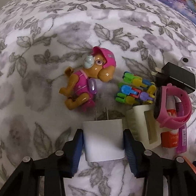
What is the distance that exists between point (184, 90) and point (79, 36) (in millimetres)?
181

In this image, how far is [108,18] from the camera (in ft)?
0.601

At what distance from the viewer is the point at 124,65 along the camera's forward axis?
15.6cm

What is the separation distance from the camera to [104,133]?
4.12 inches

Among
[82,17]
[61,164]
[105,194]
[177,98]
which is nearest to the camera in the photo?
[61,164]

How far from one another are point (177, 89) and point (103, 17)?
186mm

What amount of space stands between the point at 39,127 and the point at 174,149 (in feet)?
0.638

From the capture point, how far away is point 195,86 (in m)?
0.113

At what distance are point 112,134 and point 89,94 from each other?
0.049 meters

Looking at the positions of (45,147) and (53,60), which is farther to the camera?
(53,60)

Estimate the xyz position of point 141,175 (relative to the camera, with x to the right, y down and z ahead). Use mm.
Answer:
(30, 53, 59)

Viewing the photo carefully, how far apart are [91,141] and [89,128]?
0.013 metres

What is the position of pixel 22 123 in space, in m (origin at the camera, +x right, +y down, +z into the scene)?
(-0.103, 0.033, 0.125)

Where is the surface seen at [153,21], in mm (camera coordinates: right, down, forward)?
(129, -183, 196)

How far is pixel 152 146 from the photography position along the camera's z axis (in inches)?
4.12

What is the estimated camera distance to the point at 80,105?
0.398ft

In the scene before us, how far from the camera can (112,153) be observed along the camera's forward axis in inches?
3.93

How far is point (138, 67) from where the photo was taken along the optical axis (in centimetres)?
15.7

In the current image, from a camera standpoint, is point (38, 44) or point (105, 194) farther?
point (38, 44)

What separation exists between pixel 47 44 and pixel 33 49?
0.026 m

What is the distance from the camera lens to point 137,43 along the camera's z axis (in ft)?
0.560

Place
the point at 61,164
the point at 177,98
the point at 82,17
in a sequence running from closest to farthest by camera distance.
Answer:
1. the point at 61,164
2. the point at 177,98
3. the point at 82,17

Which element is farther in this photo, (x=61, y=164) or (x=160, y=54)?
(x=160, y=54)
